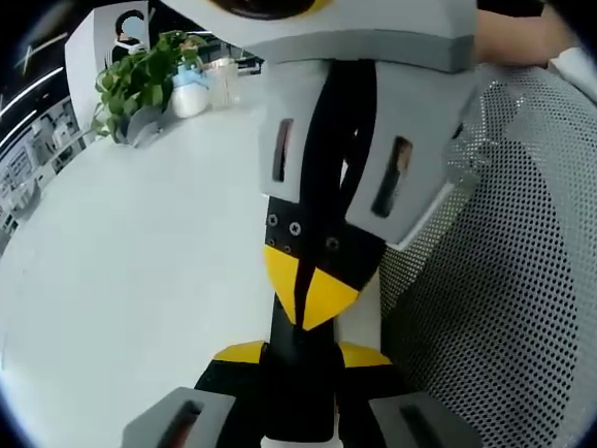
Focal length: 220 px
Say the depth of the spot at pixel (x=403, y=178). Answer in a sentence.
It's about 2.9 inches away.

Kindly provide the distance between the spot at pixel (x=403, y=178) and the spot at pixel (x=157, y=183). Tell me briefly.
Close to 14.1 inches.

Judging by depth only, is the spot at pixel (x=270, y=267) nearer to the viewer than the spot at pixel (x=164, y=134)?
Yes.

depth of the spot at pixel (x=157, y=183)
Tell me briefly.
Roughly 11.9 inches from the viewpoint.

